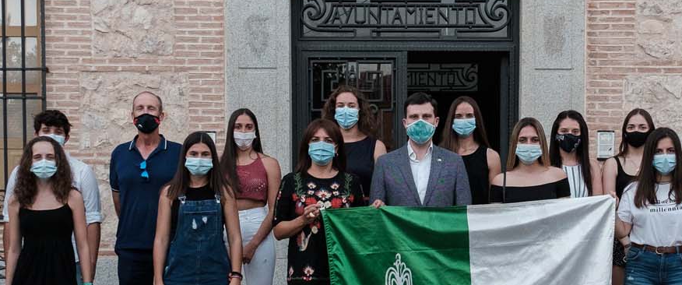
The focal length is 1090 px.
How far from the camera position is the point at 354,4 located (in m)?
10.8

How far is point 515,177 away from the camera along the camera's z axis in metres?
6.73

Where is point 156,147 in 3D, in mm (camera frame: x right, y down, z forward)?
(-1250, 40, 7570)

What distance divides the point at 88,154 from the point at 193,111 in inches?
42.9

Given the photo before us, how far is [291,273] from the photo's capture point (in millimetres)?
6547

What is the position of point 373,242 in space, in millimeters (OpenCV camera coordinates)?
(194, 597, 6473)

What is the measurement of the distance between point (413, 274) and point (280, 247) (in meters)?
4.16

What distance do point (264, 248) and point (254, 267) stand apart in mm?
150

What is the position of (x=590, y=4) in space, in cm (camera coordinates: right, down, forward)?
(240, -133, 1042)

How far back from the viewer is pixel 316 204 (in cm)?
654

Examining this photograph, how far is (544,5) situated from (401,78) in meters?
1.55

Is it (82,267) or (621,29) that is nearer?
(82,267)

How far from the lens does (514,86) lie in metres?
10.7

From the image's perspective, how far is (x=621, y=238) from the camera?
6.48m

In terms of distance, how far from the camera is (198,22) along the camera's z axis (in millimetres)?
10648

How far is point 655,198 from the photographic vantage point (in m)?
6.28

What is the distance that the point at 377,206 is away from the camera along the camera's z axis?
648cm

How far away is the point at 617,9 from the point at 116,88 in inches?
192

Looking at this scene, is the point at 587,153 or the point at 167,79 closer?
the point at 587,153

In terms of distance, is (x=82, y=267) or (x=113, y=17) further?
(x=113, y=17)

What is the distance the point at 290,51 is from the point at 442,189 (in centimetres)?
435
